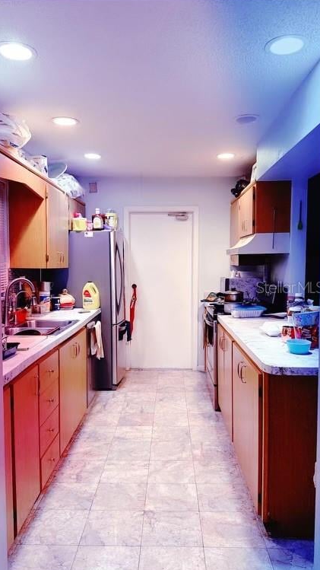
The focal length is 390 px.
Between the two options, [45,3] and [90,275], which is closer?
[45,3]

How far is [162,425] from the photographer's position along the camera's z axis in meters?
3.12

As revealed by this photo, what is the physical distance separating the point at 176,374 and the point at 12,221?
8.29 feet

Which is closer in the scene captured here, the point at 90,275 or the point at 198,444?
the point at 198,444

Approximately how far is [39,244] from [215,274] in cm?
223

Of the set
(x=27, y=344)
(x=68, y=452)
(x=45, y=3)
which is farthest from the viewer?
(x=68, y=452)

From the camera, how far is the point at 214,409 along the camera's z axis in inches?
134

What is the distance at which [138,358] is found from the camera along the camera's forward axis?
15.4 ft

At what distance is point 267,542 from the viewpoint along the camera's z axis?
179 centimetres

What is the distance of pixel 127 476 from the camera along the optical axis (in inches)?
93.0

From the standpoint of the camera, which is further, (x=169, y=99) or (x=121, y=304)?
(x=121, y=304)

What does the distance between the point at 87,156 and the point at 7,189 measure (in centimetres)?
93

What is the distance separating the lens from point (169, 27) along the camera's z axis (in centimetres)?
162

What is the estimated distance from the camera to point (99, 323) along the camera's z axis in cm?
357

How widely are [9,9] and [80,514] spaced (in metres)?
2.30

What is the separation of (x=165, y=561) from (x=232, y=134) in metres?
2.71

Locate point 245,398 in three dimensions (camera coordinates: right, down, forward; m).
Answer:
(0.47, 0.63, 2.15)

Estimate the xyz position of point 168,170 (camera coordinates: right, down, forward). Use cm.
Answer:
(9, -121, 415)

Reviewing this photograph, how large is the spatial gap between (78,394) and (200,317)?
2.03 meters

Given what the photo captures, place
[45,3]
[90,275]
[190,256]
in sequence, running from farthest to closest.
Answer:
[190,256] → [90,275] → [45,3]

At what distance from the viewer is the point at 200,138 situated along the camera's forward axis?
3058mm

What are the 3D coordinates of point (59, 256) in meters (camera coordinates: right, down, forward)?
(-0.89, -0.25, 3.43)

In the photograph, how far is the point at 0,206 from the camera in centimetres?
284
